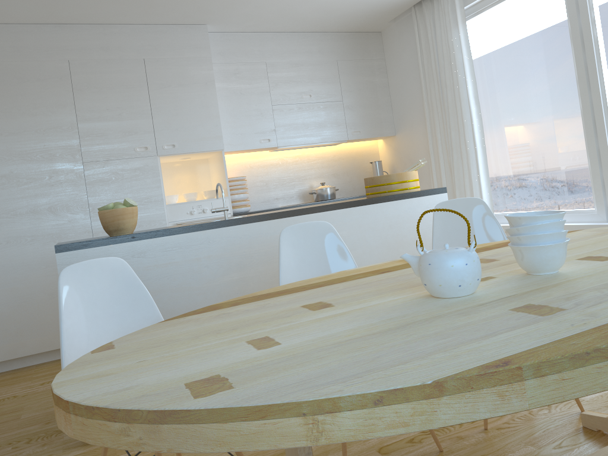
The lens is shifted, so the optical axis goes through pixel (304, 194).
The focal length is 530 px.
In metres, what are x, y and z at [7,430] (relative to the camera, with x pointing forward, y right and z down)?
(2.81, -1.58, 1.26)

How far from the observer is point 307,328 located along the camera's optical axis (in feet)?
3.77

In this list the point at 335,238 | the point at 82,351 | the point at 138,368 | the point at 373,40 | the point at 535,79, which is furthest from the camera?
the point at 373,40

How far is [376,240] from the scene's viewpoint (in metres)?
3.29

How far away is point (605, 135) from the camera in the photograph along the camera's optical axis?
3.61 meters

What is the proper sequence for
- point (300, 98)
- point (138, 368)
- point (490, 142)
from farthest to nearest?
point (300, 98) > point (490, 142) > point (138, 368)

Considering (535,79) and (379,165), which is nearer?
(535,79)

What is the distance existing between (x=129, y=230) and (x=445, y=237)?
1644mm

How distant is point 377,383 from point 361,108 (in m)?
5.03

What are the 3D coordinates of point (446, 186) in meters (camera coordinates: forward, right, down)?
(4.98, 1.35, -0.08)

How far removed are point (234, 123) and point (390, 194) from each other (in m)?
2.10

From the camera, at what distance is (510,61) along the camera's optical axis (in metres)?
4.32

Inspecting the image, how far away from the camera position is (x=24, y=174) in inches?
163

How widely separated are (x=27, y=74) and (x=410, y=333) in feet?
13.7

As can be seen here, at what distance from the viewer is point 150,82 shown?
15.0 feet

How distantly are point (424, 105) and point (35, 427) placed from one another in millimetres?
4094

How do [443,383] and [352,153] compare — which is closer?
[443,383]

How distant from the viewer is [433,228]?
8.37 feet

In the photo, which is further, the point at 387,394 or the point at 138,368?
the point at 138,368

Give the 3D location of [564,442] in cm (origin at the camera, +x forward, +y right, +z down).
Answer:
(191, 95, 90)

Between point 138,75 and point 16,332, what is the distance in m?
2.28

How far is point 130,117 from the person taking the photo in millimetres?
4482

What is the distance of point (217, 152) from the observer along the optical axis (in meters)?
4.87
